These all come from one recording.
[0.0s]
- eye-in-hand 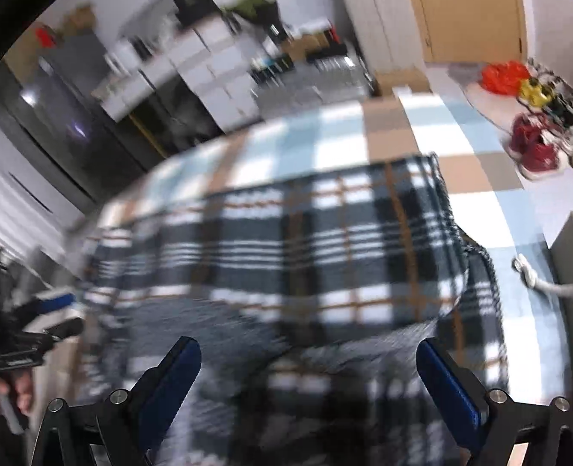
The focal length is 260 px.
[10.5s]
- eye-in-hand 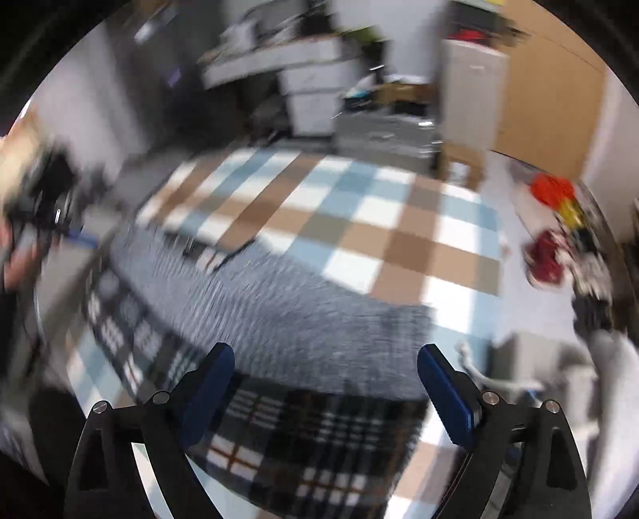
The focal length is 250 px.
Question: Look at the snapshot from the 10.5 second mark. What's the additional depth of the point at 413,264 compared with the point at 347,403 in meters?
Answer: The offset in depth of the point at 413,264 relative to the point at 347,403 is 0.082 m.

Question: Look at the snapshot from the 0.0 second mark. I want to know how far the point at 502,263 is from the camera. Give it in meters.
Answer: The distance between the lens and the point at 502,263 is 0.149 m.

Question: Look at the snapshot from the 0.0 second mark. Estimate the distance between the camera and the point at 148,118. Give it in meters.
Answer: From where the picture was taken, the point at 148,118 is about 1.439 m away.

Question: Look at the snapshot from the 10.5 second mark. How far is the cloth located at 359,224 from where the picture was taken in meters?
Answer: The image puts the cloth located at 359,224 at a depth of 0.345 m.

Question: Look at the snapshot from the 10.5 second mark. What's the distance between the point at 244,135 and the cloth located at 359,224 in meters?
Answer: The vector from the point at 244,135 to the cloth located at 359,224 has a length of 1.673 m.

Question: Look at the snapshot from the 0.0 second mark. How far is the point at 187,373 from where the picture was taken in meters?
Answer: Relative to the camera, the point at 187,373 sits at a depth of 0.089 m.

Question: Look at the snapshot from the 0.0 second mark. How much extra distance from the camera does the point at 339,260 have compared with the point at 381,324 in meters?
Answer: Relative to the point at 381,324, the point at 339,260 is further back by 0.028 m.

